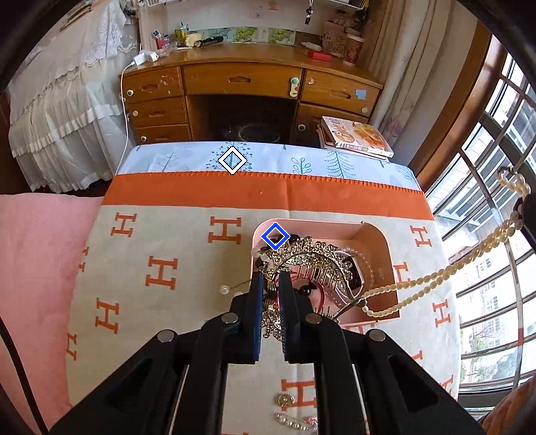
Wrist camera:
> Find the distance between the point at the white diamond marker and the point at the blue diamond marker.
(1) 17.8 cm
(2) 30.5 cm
(1)
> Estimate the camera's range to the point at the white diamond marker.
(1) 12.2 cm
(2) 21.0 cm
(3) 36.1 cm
(3)
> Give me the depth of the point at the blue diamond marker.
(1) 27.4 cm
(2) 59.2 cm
(1)
